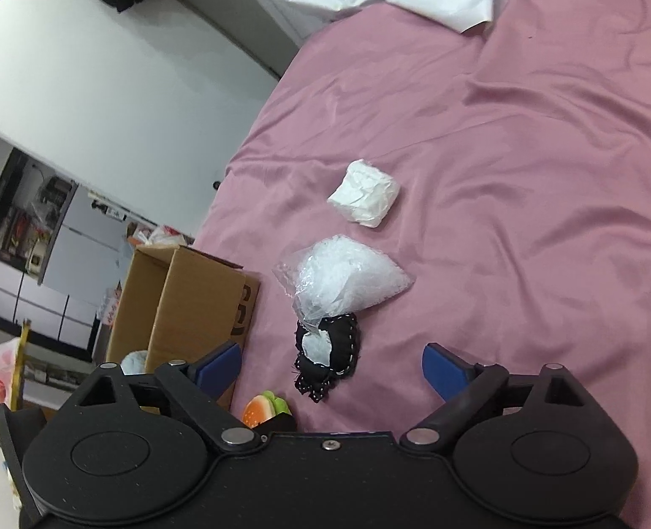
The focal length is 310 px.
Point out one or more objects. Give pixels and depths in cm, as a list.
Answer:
- black stitched pouch (326, 356): 20.0 cm

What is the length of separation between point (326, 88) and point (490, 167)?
0.878 feet

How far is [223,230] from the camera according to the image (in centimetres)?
38.9

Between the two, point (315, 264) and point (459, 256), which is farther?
point (315, 264)

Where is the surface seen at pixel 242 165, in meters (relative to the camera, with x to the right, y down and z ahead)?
(-0.114, -0.136, 0.410)

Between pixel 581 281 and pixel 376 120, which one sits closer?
pixel 581 281

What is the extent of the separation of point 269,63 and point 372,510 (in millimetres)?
1693

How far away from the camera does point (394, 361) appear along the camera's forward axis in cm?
18.1

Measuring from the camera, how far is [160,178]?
1187 millimetres

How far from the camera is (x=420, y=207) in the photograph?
8.17 inches

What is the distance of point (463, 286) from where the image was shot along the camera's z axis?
6.60 inches

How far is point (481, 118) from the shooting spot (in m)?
0.198

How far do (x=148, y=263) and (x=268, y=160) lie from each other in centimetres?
19.8

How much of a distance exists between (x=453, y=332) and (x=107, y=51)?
1.502 meters

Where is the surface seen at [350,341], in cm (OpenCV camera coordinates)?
(1.6, 4.9, 19.5)

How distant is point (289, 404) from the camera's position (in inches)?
9.01

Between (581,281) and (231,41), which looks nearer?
(581,281)

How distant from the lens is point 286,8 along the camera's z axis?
0.557 metres
